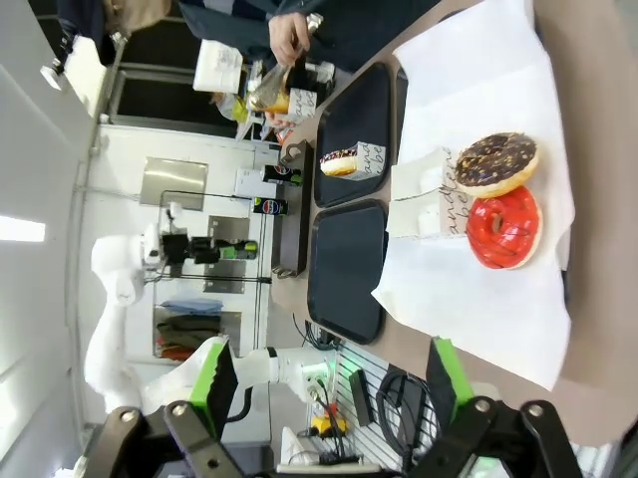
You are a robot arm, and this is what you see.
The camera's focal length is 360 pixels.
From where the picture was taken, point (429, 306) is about 17.8 in away.
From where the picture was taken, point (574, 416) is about 9.7 in away.
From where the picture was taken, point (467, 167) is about 13.7 in away.
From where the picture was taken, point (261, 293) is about 136.3 in away.
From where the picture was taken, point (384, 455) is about 27.8 in away.
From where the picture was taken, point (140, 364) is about 126.8 in away.
